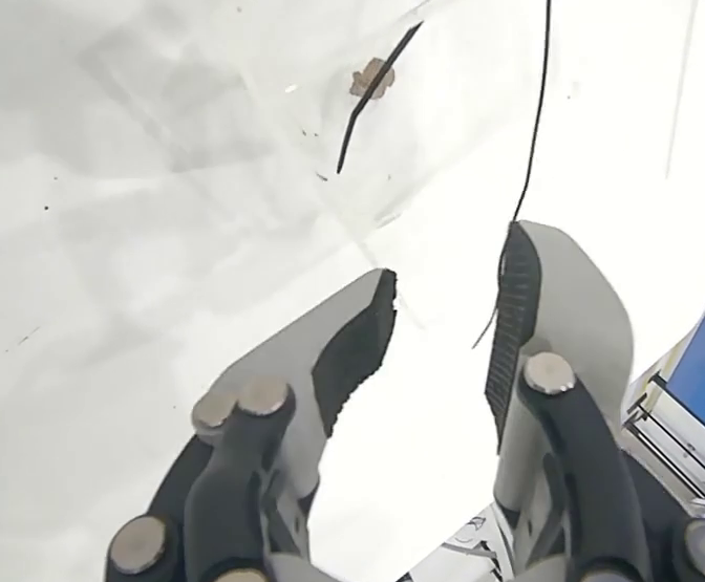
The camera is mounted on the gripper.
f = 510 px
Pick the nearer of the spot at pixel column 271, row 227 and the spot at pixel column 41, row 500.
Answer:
the spot at pixel column 271, row 227
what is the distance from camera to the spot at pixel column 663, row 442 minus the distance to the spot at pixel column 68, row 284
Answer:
4.501 meters
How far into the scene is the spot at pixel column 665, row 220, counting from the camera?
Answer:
0.333 meters
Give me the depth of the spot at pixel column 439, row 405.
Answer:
0.334 meters
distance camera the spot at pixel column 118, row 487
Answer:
0.216 meters
